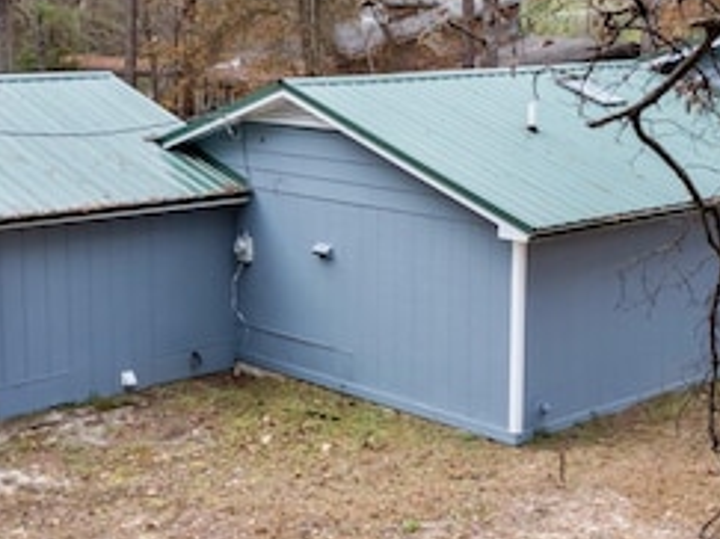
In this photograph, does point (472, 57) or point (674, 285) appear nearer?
point (674, 285)

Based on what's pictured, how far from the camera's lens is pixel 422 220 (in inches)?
433

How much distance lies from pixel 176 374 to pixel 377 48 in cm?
1265

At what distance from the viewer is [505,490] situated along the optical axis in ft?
31.1

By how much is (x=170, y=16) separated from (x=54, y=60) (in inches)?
122

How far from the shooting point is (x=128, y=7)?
23.7 m

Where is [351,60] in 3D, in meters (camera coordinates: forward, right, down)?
(23.88, -0.17, -3.93)

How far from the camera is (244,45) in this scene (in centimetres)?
2531

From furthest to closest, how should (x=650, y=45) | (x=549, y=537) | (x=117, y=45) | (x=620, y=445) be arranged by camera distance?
(x=117, y=45) > (x=620, y=445) > (x=549, y=537) > (x=650, y=45)

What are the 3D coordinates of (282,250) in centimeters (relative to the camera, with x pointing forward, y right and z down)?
(1233, -75, -19)

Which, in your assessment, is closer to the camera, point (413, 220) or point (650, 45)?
point (650, 45)

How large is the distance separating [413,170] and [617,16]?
19.6ft

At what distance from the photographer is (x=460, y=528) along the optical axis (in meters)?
8.76

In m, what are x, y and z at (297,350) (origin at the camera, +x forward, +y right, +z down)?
(12.33, -0.60, 0.79)

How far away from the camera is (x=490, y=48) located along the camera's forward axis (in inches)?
805

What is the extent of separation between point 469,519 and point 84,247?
4.59 metres

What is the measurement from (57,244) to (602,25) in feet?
24.4

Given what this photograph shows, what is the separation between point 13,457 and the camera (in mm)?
10266

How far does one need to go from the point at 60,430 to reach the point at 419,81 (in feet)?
16.6

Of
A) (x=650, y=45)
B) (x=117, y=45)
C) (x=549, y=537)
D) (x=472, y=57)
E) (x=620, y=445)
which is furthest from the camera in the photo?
(x=117, y=45)

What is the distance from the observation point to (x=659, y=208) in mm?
11132

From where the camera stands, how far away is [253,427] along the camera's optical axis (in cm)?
1102
